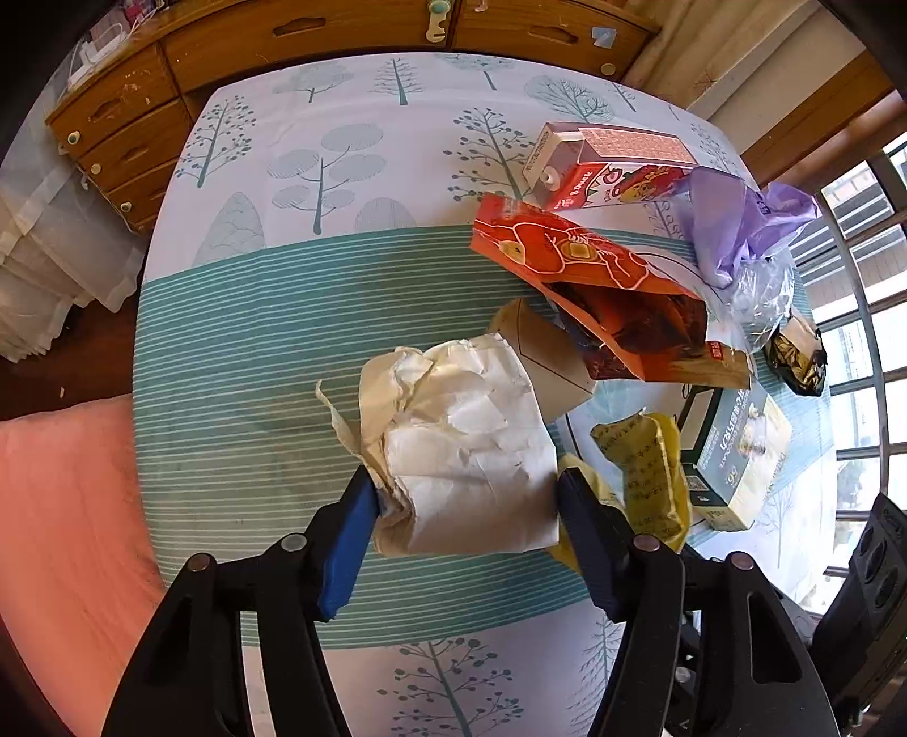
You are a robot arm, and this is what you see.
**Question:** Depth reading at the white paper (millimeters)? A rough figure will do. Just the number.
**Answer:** 110

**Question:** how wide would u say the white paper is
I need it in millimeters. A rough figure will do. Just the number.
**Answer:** 60

